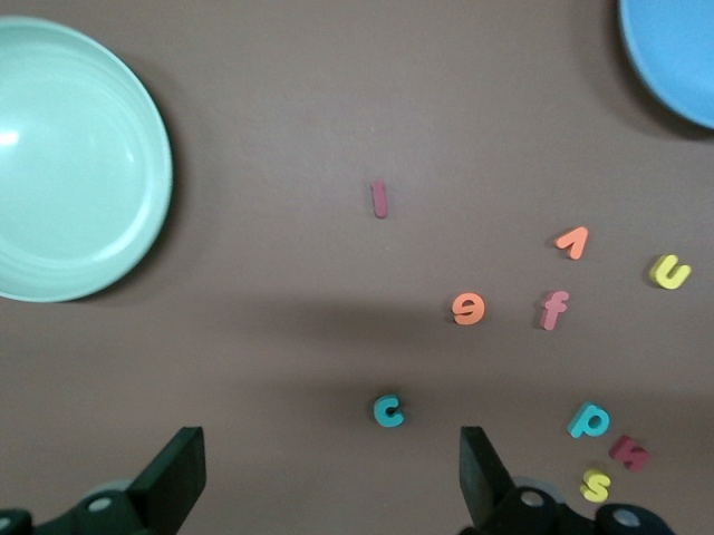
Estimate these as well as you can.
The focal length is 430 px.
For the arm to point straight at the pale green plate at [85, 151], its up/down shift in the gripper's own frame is 13.9 centimetres up.
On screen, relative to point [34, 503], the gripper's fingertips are higher.
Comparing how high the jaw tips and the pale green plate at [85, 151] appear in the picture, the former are lower.
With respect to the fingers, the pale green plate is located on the left.
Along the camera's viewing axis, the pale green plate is 32.4 centimetres out.
